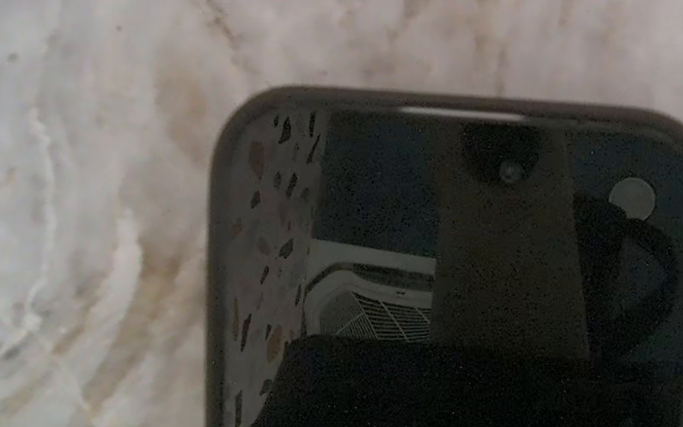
Question: How far from the camera would you say the cased phone at pixel [461, 312] is?
Answer: Close to 8.3 centimetres.

Question: Kindly provide the distance between the point at [94, 399] and the cased phone at pixel [461, 312].
Answer: ~6.9 centimetres

Question: Which has the larger distance to the camera, the point at [499, 47] or the point at [142, 409]?
Answer: The point at [142, 409], by depth.

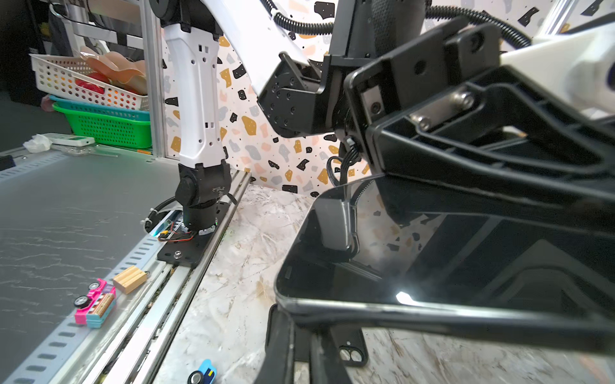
Question: How far from the camera would you say the point at [168, 231] is?
Answer: Close to 43.1 centimetres.

Question: Kindly provide the distance between the point at [153, 65] and the point at [314, 81].
Answer: ~59.0 centimetres

Question: Which has the larger distance to the camera, the point at [314, 81] or the point at [237, 343]?
Answer: The point at [237, 343], by depth.

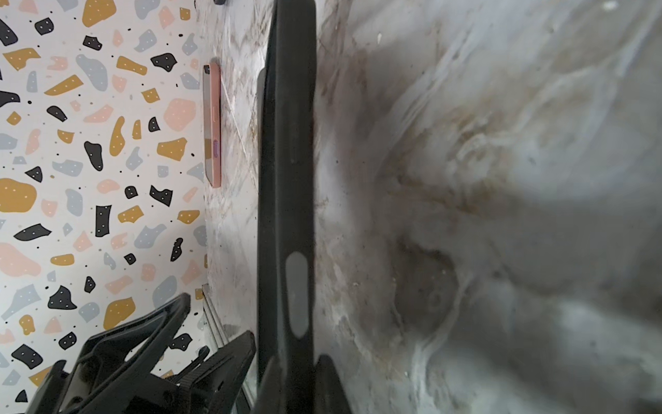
Question: How far from the camera would you say the point at [536, 311] is?
Answer: Close to 9.1 centimetres.

Question: Kindly provide the distance between the case at pixel [288, 190] and the point at [20, 72].
Answer: ~67.8 centimetres

Question: Which has the larger distance to the camera, the point at [587, 195] or the point at [395, 102]?
Answer: The point at [395, 102], by depth.

